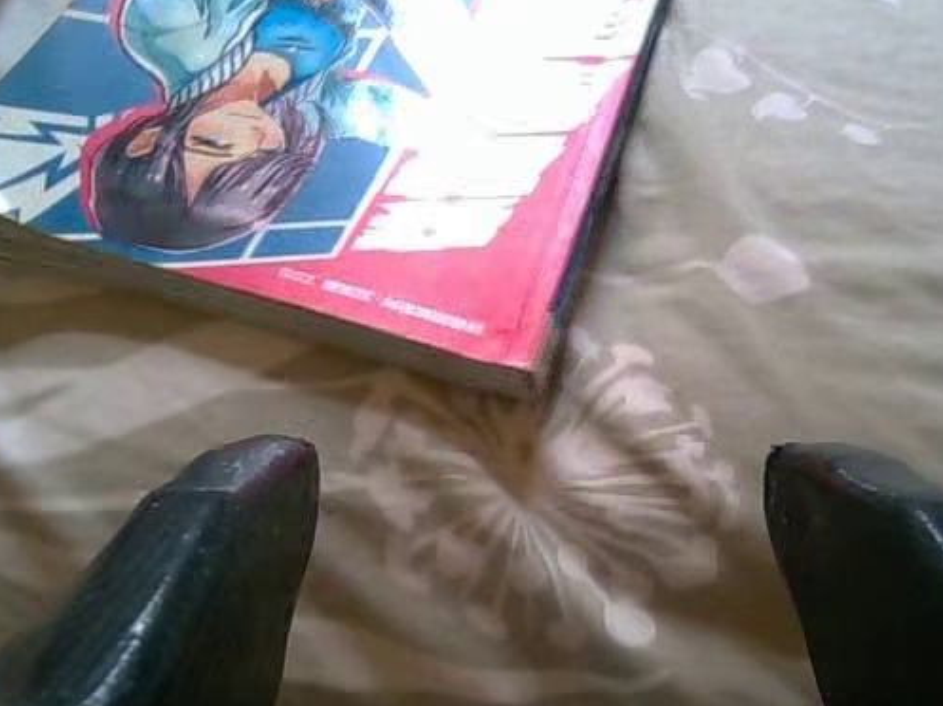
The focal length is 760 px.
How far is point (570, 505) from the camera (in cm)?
16.2
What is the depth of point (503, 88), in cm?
19.7
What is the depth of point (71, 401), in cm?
16.5
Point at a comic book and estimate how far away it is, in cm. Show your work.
Location: (357, 154)
Edge pixels: (40, 40), (609, 183)
Span in pixels = √((609 − 40)² + (183 − 40)²) = 587 px
True span ≈ 15.2 cm
Distance from the camera = focal length × true span / span in pixels = 760 × 15.2 / 587 = 19.7 cm
